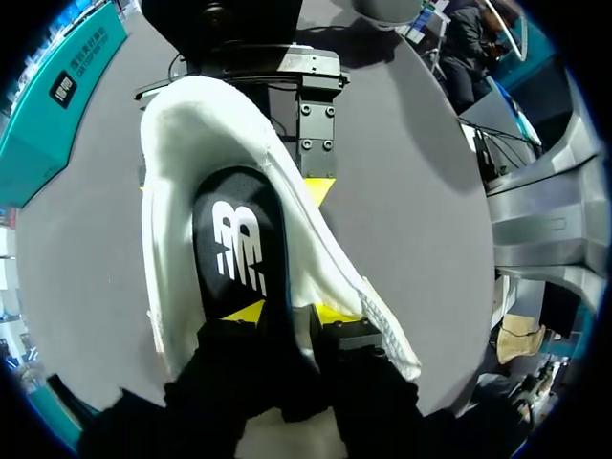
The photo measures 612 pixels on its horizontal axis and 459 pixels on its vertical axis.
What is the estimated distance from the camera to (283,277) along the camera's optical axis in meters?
0.12

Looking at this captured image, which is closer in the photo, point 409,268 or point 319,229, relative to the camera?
point 319,229

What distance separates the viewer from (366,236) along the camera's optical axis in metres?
0.17

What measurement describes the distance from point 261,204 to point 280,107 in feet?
0.39

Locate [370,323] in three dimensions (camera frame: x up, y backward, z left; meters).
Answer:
(-0.042, -0.078, -0.031)

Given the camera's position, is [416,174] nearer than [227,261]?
No

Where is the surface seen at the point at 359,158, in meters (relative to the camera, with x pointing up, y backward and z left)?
(0.067, -0.179, -0.057)

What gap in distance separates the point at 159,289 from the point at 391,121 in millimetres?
255

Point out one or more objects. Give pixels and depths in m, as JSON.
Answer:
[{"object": "black insole", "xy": [238, 249], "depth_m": 0.119}]

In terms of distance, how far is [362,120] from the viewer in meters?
0.19

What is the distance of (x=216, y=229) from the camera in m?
0.12

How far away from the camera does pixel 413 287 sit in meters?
0.17

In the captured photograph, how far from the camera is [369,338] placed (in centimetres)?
6.8

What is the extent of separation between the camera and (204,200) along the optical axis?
11.8 centimetres

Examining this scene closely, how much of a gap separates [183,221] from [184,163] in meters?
0.04

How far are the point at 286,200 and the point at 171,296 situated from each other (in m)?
0.07

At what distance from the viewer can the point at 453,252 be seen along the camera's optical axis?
18.6cm

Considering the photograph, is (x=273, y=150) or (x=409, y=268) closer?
(x=273, y=150)
